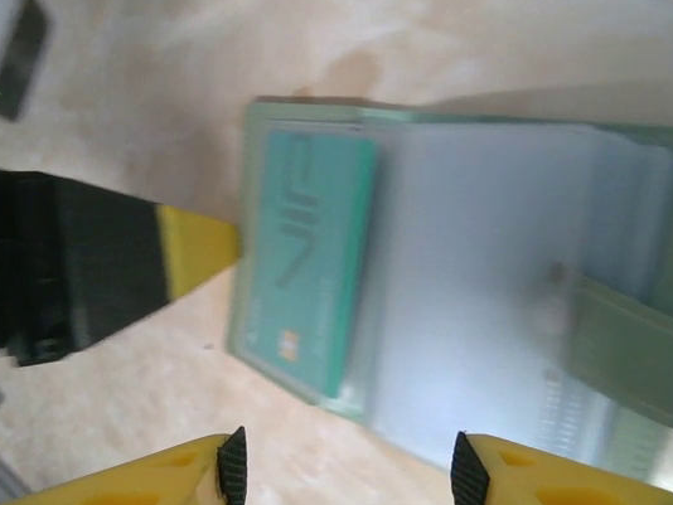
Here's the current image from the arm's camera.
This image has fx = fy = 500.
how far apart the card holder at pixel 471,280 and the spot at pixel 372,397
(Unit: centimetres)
Approx. 5 cm.
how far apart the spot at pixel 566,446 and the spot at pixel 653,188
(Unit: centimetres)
Approx. 6 cm.
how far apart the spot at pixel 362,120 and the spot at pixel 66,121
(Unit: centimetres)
Approx. 25 cm.
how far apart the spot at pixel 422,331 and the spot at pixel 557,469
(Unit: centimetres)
Approx. 7 cm.
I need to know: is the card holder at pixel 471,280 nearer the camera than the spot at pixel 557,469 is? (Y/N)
N.
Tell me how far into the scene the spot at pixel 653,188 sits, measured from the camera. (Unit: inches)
Approx. 4 in.
